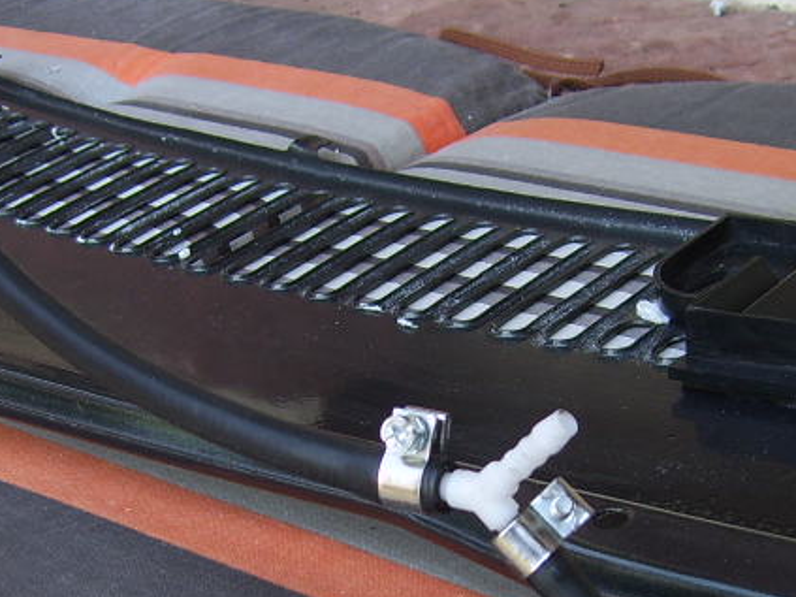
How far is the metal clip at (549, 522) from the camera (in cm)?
44.5
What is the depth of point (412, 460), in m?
0.436
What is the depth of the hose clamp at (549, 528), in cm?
44.5
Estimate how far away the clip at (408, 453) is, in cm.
44.1
